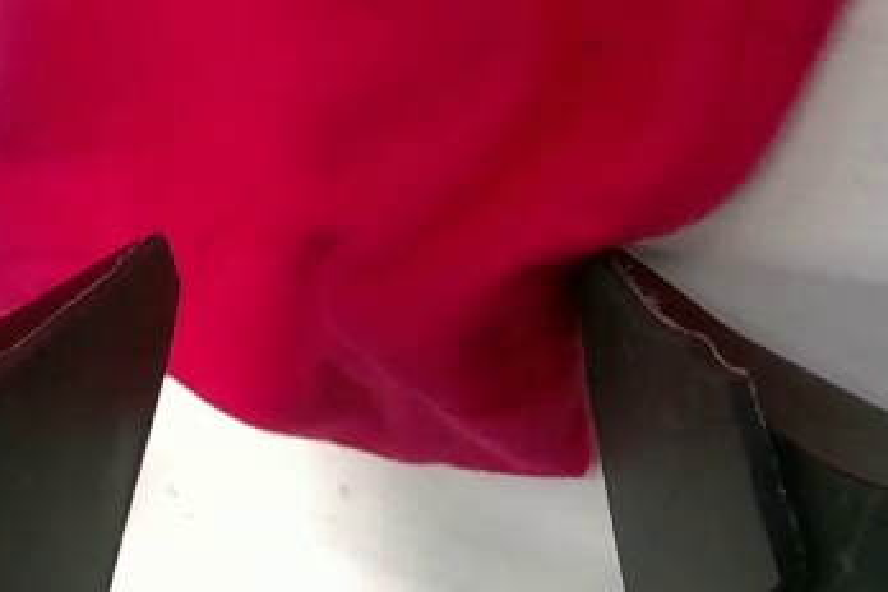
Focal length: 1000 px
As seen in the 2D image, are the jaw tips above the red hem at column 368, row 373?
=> Yes.
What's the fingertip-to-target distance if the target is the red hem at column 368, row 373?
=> Distance is 2.3 cm.
